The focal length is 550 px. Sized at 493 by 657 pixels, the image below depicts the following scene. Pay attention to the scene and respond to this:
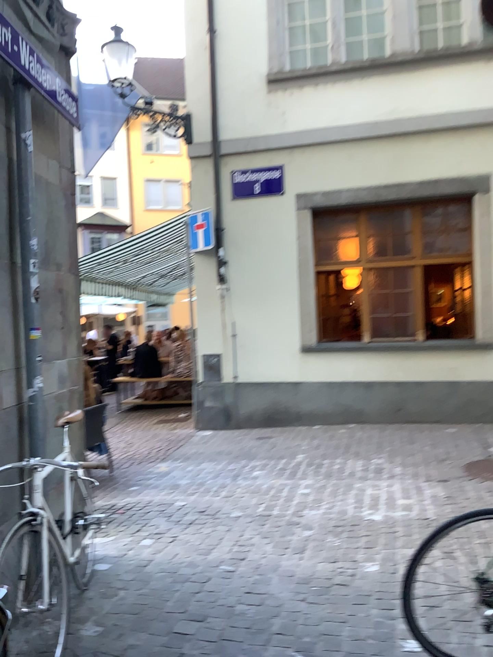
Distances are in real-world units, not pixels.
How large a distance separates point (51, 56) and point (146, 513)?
325 cm

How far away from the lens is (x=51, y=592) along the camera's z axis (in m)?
2.12

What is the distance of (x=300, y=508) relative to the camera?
417 centimetres

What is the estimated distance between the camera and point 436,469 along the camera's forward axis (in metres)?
4.97

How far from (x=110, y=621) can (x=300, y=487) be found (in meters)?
2.41

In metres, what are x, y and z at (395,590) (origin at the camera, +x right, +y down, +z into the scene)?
(0.77, 1.38, 2.80)

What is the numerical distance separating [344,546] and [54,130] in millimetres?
3050

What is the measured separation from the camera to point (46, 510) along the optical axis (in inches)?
88.0

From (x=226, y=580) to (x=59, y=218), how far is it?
2283mm

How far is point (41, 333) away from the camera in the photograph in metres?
3.05

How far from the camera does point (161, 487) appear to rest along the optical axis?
498cm

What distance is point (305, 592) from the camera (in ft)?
9.19

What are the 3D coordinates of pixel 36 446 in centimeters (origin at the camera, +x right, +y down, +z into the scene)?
(-109, 65, 283)

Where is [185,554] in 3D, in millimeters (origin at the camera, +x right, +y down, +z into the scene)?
(-372, 1431, 3352)

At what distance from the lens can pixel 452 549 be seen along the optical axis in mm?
3195

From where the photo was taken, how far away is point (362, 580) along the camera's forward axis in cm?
290

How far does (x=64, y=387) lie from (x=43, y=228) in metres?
0.92
